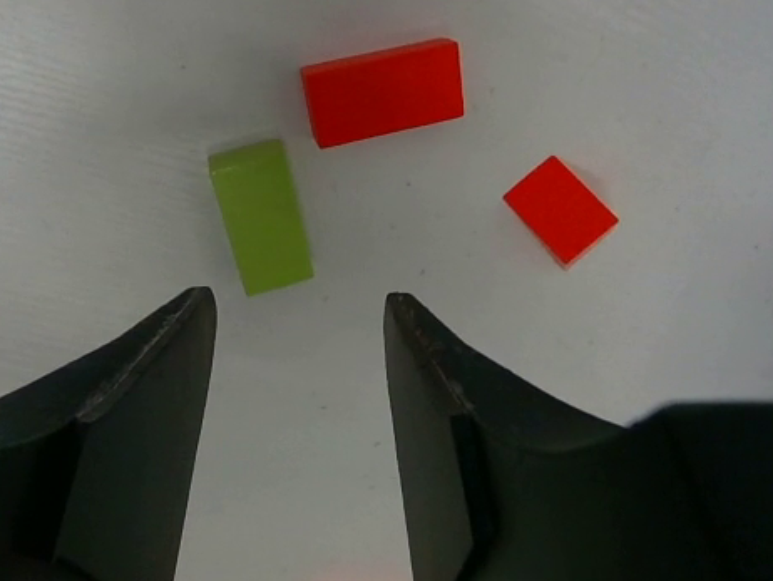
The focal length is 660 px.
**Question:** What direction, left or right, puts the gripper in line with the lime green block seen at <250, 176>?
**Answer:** Left, judging by the image.

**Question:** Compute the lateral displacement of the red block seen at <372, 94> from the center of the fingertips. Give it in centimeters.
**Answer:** Estimate: 2.1 centimeters right.

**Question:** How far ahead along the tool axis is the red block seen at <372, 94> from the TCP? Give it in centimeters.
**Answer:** It's 8.3 centimeters.

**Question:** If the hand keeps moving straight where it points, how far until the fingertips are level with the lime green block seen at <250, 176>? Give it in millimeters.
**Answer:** Approximately 66 millimeters.

